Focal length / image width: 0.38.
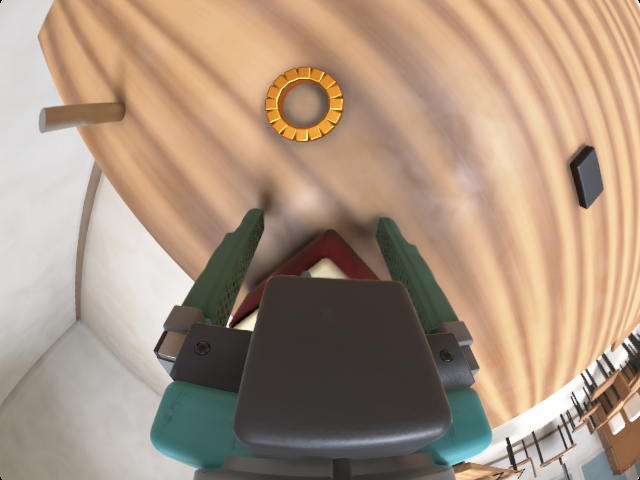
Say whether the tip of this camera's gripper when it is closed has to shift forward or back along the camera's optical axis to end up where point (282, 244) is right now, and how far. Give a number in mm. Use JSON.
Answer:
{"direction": "forward", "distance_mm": 22}

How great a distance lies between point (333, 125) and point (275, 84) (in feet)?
0.153

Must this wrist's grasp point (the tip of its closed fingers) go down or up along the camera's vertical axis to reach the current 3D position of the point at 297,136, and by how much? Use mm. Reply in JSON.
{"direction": "up", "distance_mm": 53}

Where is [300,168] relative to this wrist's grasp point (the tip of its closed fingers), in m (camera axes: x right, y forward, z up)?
(-0.015, -0.005, 0.038)

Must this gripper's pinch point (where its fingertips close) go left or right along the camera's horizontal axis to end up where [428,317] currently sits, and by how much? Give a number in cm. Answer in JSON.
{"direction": "right", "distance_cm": 4.1}

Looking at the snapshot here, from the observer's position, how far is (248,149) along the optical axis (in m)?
0.161

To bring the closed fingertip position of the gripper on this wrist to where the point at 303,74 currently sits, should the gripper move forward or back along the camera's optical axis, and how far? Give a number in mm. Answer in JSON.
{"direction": "back", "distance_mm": 45}

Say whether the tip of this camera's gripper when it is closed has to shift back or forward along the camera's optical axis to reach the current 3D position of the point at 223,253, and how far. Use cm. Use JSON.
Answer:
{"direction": "back", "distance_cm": 5.8}

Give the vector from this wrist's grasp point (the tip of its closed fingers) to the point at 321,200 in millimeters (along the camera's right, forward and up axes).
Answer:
(0, 3, 17)

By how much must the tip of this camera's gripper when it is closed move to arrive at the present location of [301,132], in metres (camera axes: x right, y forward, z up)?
(-0.012, -0.029, 0.055)

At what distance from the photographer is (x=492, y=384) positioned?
0.246 m

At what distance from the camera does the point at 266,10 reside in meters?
0.114

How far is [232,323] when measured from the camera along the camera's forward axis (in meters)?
0.174

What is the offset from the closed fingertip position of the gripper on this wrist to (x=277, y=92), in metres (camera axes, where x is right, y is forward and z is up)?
(-0.028, -0.038, 0.081)

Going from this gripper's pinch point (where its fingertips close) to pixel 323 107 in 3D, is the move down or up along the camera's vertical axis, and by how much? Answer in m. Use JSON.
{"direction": "up", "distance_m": 0.077}

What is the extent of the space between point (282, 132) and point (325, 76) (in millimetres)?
45

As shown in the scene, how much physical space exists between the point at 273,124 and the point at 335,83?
0.154ft

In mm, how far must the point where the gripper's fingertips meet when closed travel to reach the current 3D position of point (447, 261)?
108

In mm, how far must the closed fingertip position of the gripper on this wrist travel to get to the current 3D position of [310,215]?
13

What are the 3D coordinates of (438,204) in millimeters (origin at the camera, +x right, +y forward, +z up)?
(87, 160, 26)
